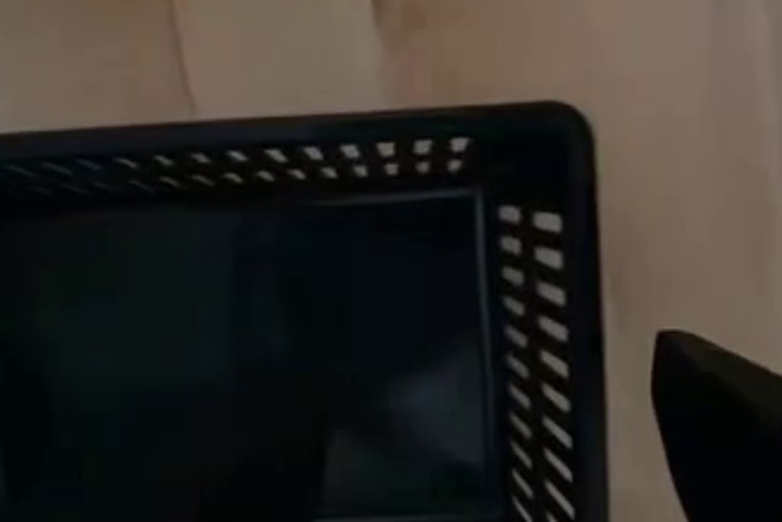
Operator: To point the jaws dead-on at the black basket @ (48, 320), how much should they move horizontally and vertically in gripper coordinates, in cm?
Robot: 11 centimeters to the left; 3 centimeters down
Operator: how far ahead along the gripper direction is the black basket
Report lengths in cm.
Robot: 7 centimeters
